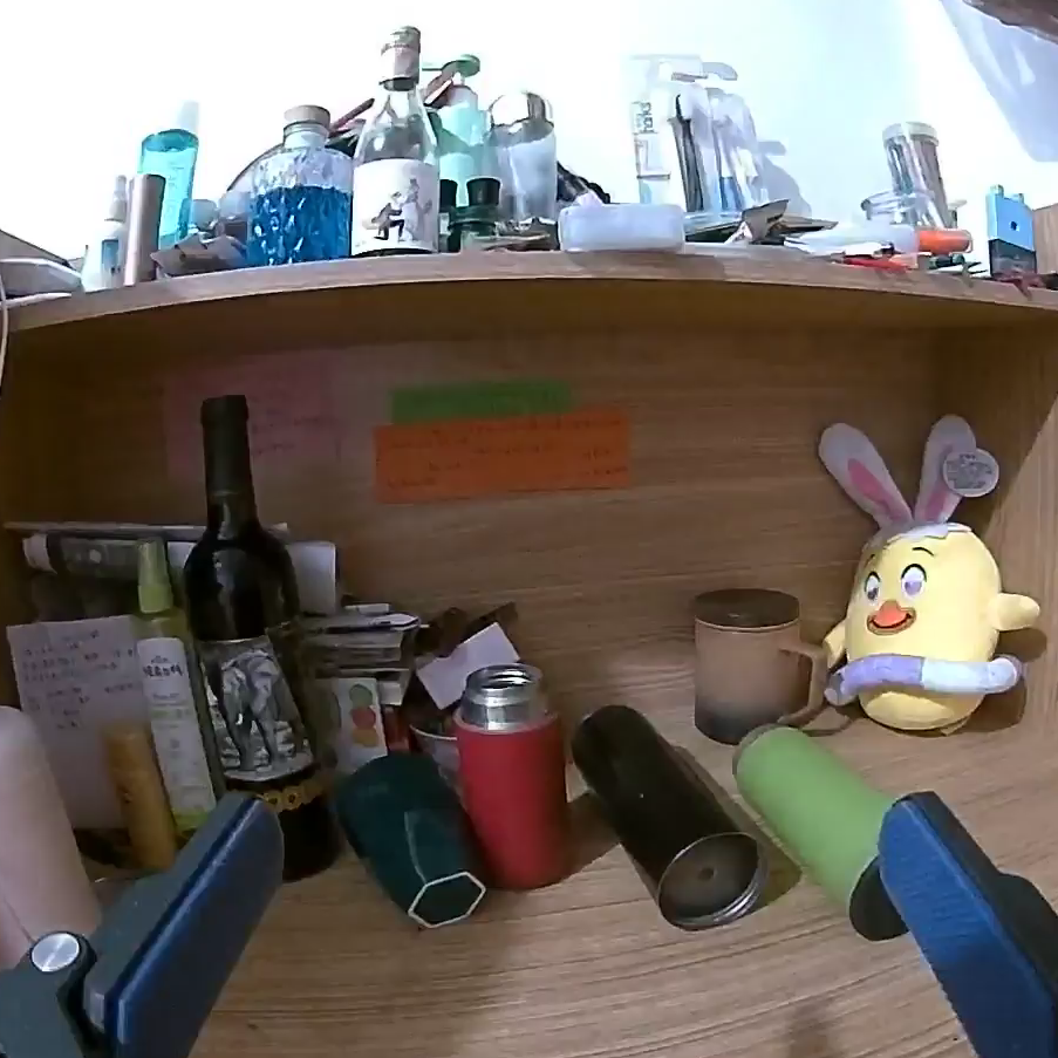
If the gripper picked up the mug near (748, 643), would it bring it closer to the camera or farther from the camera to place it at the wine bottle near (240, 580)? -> Closer.
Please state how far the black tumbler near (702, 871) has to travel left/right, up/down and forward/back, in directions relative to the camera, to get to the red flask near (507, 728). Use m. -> Left: 0.104 metres, up: 0.075 metres and forward: 0.021 metres.
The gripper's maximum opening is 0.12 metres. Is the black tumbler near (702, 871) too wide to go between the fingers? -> Nope.
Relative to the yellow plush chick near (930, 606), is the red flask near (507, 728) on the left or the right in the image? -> Left.
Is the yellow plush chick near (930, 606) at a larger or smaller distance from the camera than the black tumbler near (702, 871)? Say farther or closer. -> Farther.
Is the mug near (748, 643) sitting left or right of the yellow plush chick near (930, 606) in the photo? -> Left.
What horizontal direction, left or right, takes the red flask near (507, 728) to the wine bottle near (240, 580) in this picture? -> Left.
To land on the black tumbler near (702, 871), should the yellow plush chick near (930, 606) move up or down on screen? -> Down.
